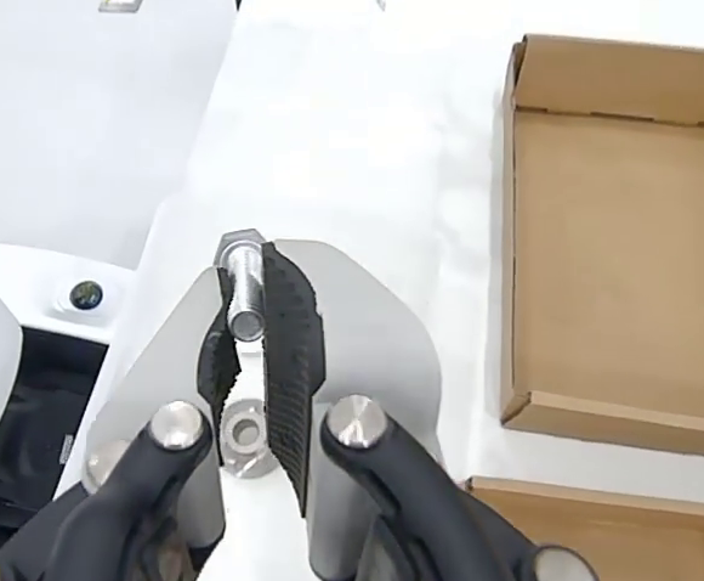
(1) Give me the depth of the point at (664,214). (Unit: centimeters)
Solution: 50.4 cm
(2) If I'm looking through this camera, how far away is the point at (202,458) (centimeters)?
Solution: 8.3 cm
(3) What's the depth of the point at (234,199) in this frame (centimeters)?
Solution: 50.7 cm
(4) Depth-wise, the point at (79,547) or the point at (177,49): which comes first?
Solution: The point at (79,547)
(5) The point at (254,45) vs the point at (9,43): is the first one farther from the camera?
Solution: No
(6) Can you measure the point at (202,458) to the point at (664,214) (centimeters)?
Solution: 51.3 cm
